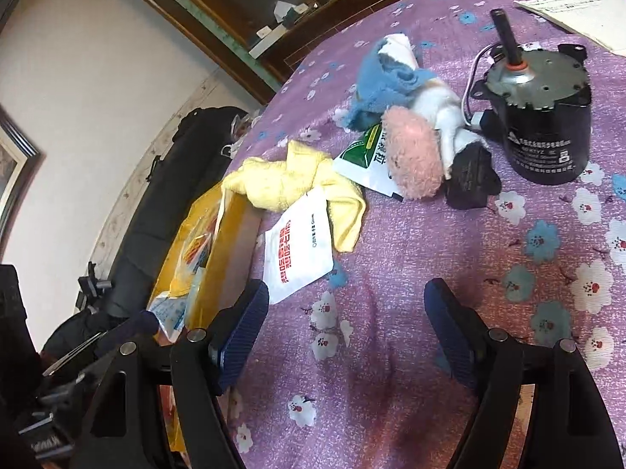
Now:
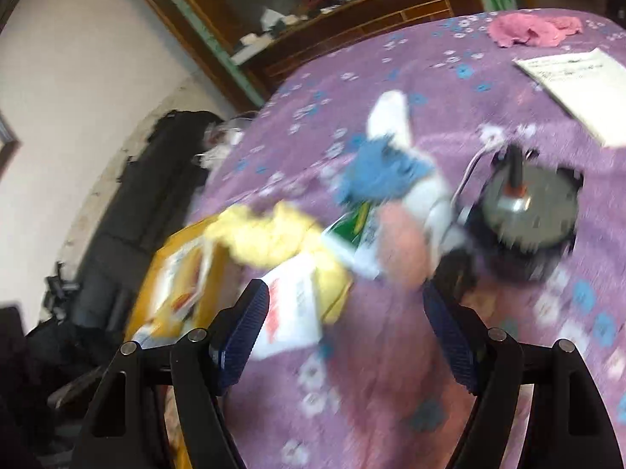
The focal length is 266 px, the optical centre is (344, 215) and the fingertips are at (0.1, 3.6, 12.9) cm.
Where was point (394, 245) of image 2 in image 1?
[403, 143]
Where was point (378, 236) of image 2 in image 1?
[387, 141]
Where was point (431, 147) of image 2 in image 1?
[440, 74]
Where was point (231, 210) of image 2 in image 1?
[248, 162]
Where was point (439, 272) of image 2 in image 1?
[455, 168]
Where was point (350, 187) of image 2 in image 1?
[357, 107]
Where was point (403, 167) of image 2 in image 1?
[404, 72]
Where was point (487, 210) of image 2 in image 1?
[492, 87]
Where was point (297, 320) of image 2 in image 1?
[310, 252]
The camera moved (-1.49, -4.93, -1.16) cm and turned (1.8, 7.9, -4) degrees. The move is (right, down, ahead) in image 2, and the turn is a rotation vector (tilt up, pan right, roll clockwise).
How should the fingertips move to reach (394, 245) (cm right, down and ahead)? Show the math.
Same point in image 1: (403, 143)
Lens distortion: small
Without the rotation = (403, 143) rotated by (-1.8, -7.9, 4) degrees = (370, 156)
Parallax in y = 156 − 245 = -89 px
Pixels from centre = 156 − 215 = -59 px
Depth = (focal length × move down − pixels from centre × move ahead) / parallax = (266 × (-4.93) − (-59) × (-1.16)) / (-89) = (-1311.38 − 68.44) / (-89) = -1379.82 / (-89) = 15.5 cm
Right of the camera = (x − centre x) × depth / focal length = (394 − 344) × 15.5 / 266 = 2.9 cm
Down from the camera = (y − centre y) × depth / focal length = (245 − 215) × 15.5 / 266 = 1.7 cm
From the fingertips = (right, down, depth) − fingertips = (2.9, 1.7, 15.5) − (0.1, 3.6, 12.9) = (2.8, -1.9, 2.6) cm
Between the fingers? no
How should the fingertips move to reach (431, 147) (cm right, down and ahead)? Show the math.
Same point in image 1: (440, 74)
Lens distortion: too large to triangulate
Depth by eye ≈ 22.1 cm
Right of the camera ≈ 7.7 cm
Down from the camera ≈ -6.0 cm
From the fingertips = (right, down, depth) − fingertips = (7.7, -6.0, 22.1) − (0.1, 3.6, 12.9) = (7.6, -9.6, 9.2) cm
Between the fingers? no
